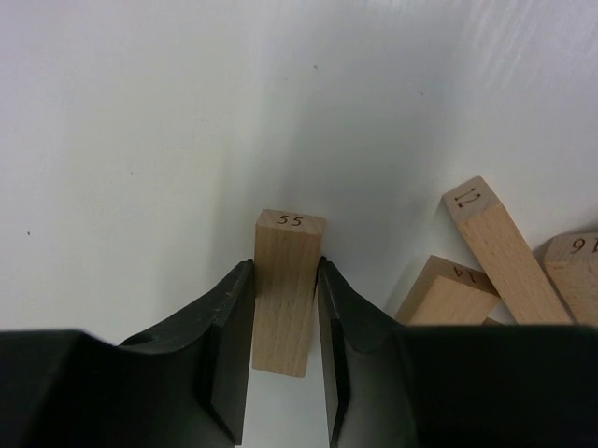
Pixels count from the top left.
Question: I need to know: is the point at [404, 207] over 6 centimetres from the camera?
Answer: yes

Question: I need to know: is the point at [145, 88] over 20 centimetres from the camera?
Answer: no

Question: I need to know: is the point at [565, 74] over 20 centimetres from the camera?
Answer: no

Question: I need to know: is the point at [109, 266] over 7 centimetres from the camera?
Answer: yes

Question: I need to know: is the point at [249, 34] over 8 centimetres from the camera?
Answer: yes

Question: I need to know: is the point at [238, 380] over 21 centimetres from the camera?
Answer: no

